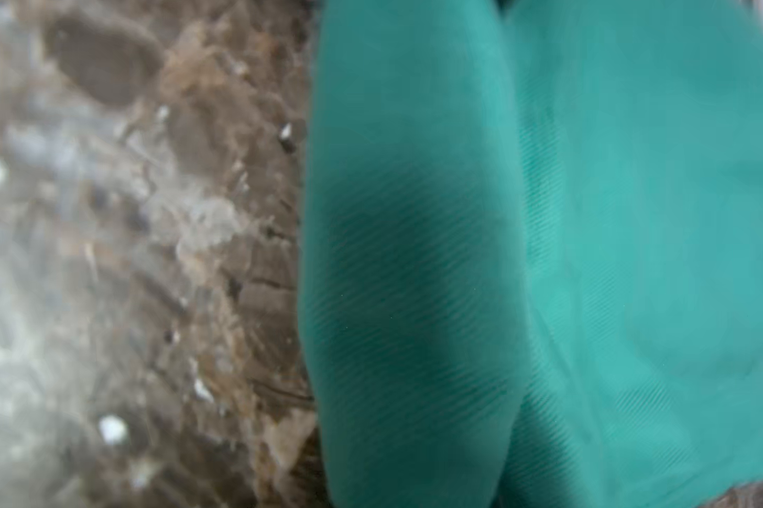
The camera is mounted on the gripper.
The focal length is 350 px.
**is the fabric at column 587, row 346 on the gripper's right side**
Yep.

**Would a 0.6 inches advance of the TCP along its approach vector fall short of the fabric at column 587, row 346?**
Yep.

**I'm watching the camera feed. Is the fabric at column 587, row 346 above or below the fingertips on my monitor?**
Above.

